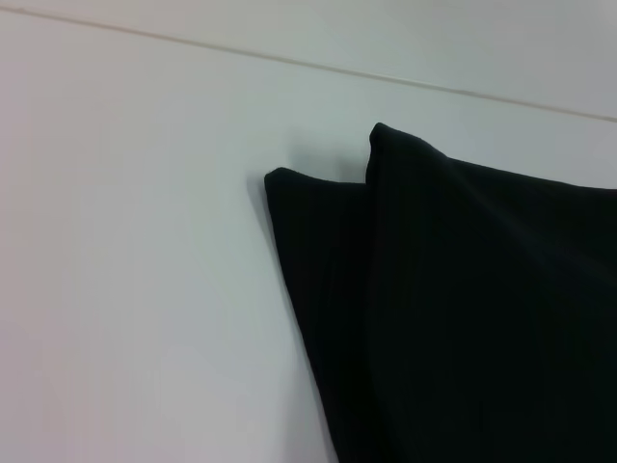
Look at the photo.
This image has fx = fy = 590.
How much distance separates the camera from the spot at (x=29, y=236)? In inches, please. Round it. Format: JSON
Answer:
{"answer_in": 9}
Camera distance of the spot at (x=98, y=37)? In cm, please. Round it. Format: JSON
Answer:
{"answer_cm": 30}
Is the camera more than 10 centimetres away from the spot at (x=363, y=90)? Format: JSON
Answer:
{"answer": true}
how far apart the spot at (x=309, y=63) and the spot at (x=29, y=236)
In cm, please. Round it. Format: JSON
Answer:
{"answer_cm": 20}
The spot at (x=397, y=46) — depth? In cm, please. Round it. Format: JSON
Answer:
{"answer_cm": 41}
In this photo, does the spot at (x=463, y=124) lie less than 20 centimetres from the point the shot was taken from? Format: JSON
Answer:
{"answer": false}
